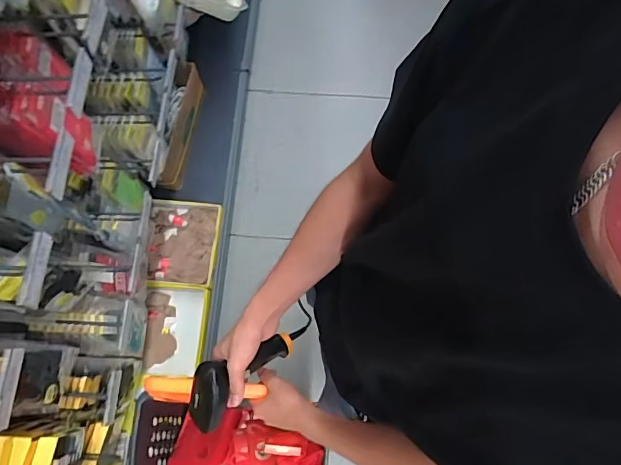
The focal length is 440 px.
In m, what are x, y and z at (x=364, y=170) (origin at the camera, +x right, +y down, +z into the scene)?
(0.058, -0.067, 0.481)

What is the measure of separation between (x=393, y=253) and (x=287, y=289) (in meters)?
0.239

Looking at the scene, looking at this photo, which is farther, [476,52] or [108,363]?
[108,363]

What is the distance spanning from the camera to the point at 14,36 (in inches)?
29.57

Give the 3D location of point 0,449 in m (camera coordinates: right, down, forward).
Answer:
(-0.530, 0.370, 0.757)

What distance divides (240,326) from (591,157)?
0.474 metres

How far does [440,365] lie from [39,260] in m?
0.560

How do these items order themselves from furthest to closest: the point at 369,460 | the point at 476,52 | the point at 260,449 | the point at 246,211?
the point at 246,211 → the point at 260,449 → the point at 369,460 → the point at 476,52

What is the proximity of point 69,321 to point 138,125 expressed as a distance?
0.478m

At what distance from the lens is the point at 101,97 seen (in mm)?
1122

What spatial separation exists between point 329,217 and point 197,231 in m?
1.000

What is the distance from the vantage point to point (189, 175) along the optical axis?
1.699 metres

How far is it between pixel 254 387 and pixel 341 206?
0.331m

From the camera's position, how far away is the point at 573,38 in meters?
0.222

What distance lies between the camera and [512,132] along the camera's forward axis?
0.245 metres

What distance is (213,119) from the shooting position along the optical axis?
1.657 m

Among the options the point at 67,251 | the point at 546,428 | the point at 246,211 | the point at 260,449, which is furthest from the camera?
the point at 246,211

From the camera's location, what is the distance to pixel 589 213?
0.209 m

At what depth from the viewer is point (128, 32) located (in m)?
1.118

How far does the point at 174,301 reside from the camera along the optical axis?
142.1 cm

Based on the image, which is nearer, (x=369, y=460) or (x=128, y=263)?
(x=369, y=460)

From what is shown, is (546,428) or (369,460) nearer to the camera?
(546,428)

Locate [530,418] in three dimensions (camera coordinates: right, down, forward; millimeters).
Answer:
(125, 106, 251)
